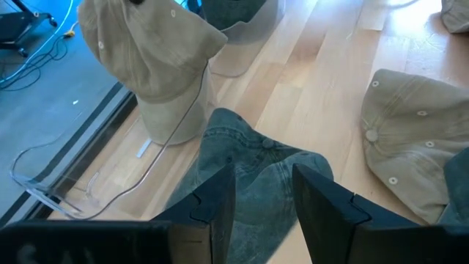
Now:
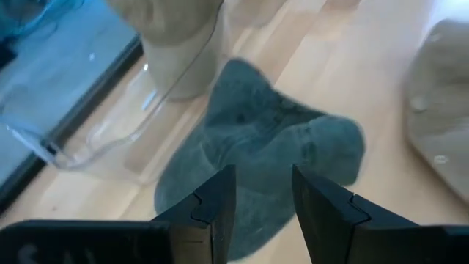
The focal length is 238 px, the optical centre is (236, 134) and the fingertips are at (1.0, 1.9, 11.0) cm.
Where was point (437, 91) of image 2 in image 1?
[383, 125]
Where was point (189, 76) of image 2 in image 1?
[182, 127]
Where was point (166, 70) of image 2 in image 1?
[160, 122]
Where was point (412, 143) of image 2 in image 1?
[370, 168]
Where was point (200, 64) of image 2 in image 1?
[191, 115]
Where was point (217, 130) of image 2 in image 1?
[209, 172]
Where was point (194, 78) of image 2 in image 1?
[185, 126]
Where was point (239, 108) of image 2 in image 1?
[227, 151]
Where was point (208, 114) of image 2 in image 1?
[200, 159]
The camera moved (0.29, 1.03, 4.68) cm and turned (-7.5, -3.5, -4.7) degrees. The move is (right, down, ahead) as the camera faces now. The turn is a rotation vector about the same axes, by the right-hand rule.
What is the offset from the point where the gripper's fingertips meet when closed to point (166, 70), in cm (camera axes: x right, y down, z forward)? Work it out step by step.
In image 1: (160, 122)
Lens distortion: small
Without the rotation = (160, 122) rotated by (7.5, 3.5, 4.7) degrees = (177, 85)
Parallax in y = 85 - 70 = 15 px
Pixels from centre = 85 - 134 = -49 px
Depth = (focal length * move down - pixels from centre * move ahead) / parallax = (238 * 1.03 - (-49) * 4.68) / 15 = (245.14 - (-229.32)) / 15 = 474.46 / 15 = 31.6 cm
Right of the camera = (x - centre x) * depth / focal length = (166 - 236) * 31.6 / 238 = -9.3 cm
Down from the camera = (y - centre y) * depth / focal length = (70 - 134) * 31.6 / 238 = -8.5 cm
Offset = (right, down, depth) - fingertips = (-9.3, -8.5, 31.6) - (1.0, 1.9, 11.0) = (-10.3, -10.4, 20.6) cm
Between the fingers? no
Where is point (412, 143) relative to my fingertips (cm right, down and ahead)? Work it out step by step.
In image 1: (370, 168)
Lens distortion: small
Without the rotation = (370, 168) rotated by (7.5, 3.5, 4.7) degrees = (386, 149)
Parallax in x = 386 - 412 = -26 px
Pixels from centre = 386 - 236 = 150 px
Depth = (focal length * move right - pixels from centre * move ahead) / parallax = (238 * 0.29 - 150 * 4.68) / (-26) = (69.02 - 702) / (-26) = -632.98 / (-26) = 24.3 cm
Right of the camera ≈ 18.2 cm
Down from the camera ≈ 0.9 cm
Offset = (right, down, depth) - fingertips = (18.2, 0.9, 24.3) - (1.0, 1.9, 11.0) = (17.2, -1.0, 13.3) cm
Between the fingers? no
